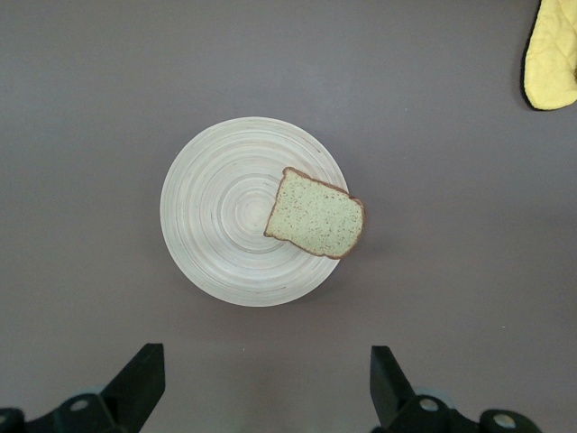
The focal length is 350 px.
What depth does the camera see the spot at pixel column 347, row 124 at?
A. 109.4 centimeters
B. 55.6 centimeters
B. 55.6 centimeters
Along the viewing direction, how far away is the spot at pixel column 169, row 47?
A. 29.0 centimeters
B. 53.8 centimeters
B. 53.8 centimeters
is the spot at pixel column 209, row 391 closer than 30 centimeters to the camera
A. No
B. Yes
A. No
What's the depth of the spot at pixel column 439, row 253 in this frame?
A. 39.7 centimeters
B. 58.9 centimeters
C. 87.5 centimeters
B. 58.9 centimeters
Calculate the distance from the spot at pixel column 352, row 395 to the spot at pixel column 50, row 96.
A. 19.7 centimeters
B. 37.8 centimeters
C. 139.2 centimeters
D. 72.6 centimeters
D. 72.6 centimeters
Which has the larger depth value, the spot at pixel column 50, row 96 or the spot at pixel column 352, row 395?
A. the spot at pixel column 352, row 395
B. the spot at pixel column 50, row 96
A. the spot at pixel column 352, row 395
Find the distance between the spot at pixel column 262, row 306 and the camera.
A. 31.6 centimeters
B. 57.2 centimeters
B. 57.2 centimeters
dist the spot at pixel column 262, row 306 to the spot at pixel column 169, row 47?
A. 70.4 centimeters
B. 26.8 centimeters
C. 43.4 centimeters
D. 114.2 centimeters
C. 43.4 centimeters
